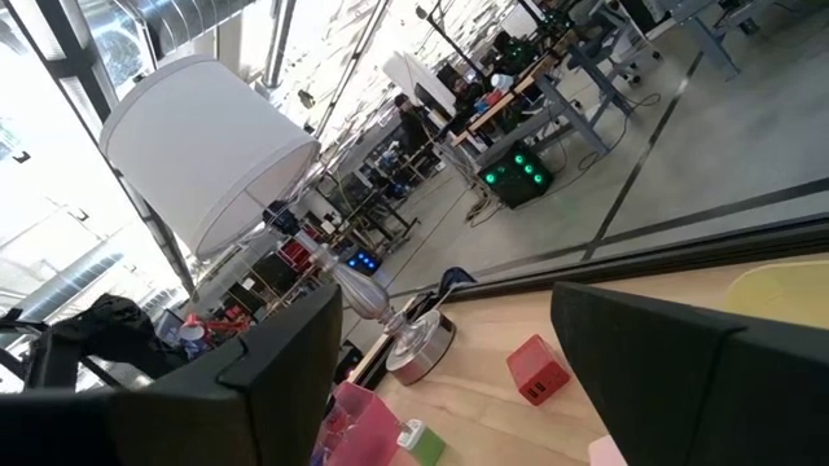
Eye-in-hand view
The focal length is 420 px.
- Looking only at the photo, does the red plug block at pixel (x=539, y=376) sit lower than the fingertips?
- yes
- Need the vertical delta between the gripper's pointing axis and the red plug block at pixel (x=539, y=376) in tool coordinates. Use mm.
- down 209 millimeters
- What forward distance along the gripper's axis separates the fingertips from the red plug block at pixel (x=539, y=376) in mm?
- 225 millimeters
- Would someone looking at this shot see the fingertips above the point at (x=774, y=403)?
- yes
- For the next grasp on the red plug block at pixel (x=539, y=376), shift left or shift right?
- right
